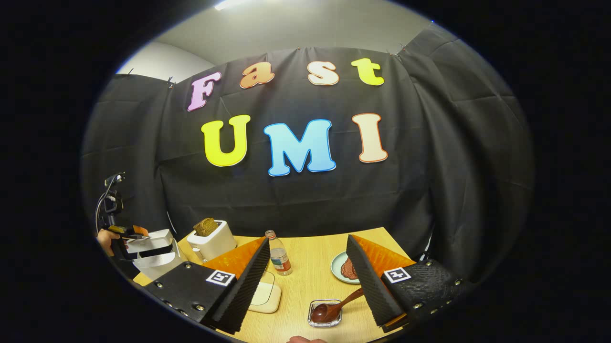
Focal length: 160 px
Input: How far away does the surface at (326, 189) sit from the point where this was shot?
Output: 77.9 centimetres
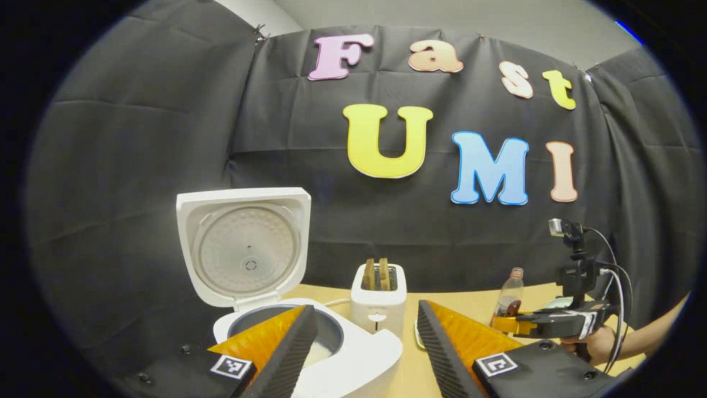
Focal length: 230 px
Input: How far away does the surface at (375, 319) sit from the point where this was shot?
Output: 45.0 centimetres
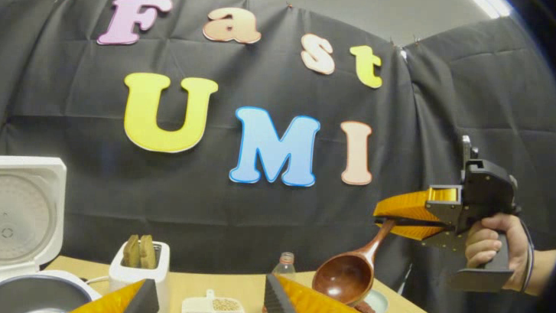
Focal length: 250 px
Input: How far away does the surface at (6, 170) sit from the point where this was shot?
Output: 19.6 centimetres
